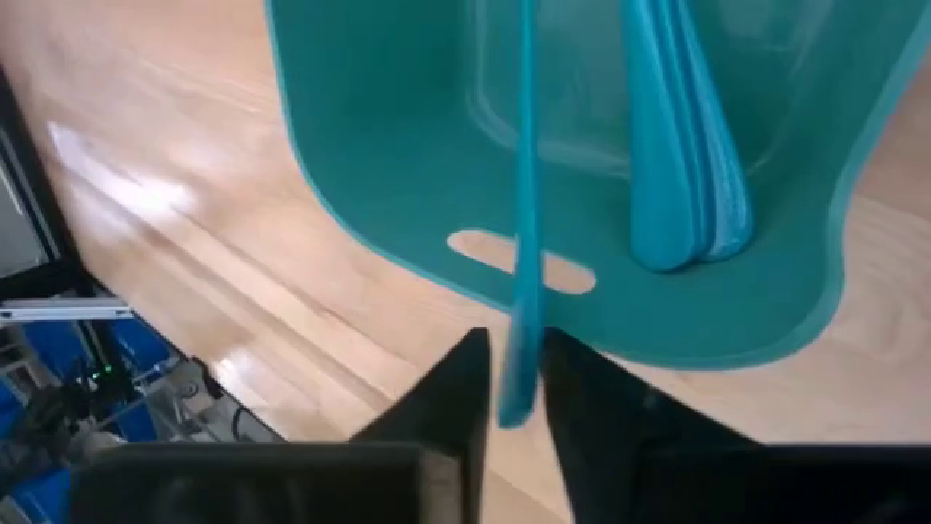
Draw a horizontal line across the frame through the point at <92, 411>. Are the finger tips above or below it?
above
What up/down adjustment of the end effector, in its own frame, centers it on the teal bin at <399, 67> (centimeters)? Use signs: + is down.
-6.2
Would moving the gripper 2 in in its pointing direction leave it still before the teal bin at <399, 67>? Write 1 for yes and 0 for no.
1
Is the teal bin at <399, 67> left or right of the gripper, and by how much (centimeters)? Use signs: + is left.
3.3
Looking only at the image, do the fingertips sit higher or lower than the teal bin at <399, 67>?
lower
